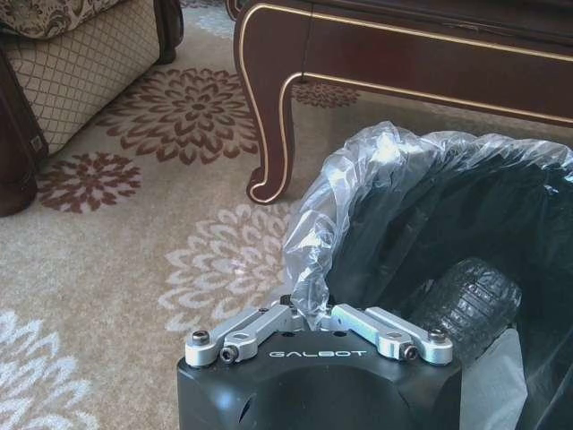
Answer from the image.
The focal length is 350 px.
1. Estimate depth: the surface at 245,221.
~76.9 centimeters
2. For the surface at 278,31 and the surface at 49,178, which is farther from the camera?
The surface at 49,178
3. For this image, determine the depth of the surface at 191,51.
~139.0 centimeters
